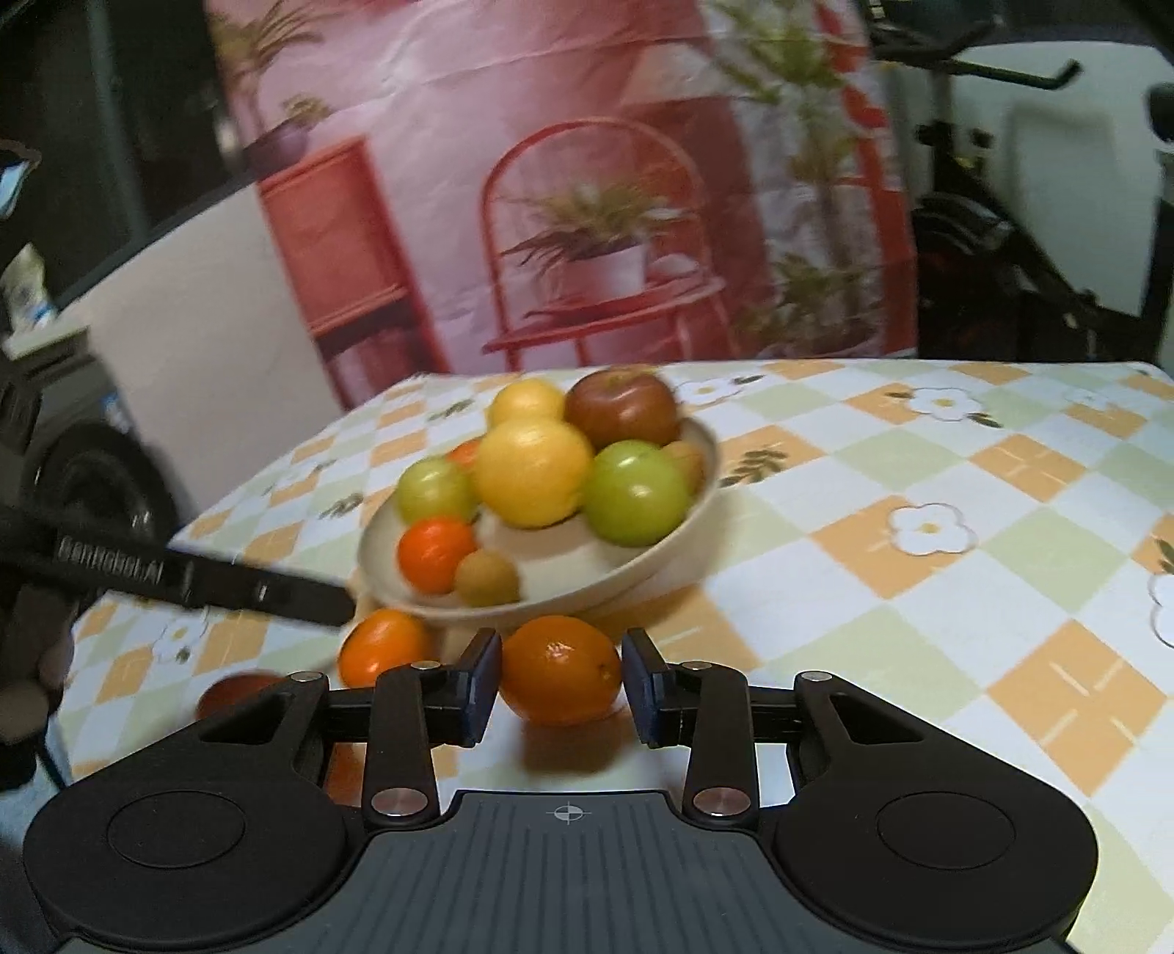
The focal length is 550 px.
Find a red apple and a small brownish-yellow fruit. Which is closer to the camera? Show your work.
Red apple: at (613, 405), depth ≈ 27.1 cm
Small brownish-yellow fruit: at (486, 577), depth ≈ 22.6 cm
Compare the depths: 22.6 < 27.1
Answer: small brownish-yellow fruit
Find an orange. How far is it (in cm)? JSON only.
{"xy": [560, 667], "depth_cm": 13.6}
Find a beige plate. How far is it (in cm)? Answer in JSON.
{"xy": [569, 568], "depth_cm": 24.9}
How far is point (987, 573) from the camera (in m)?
0.166
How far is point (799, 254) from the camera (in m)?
0.923
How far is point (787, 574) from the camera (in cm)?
20.8
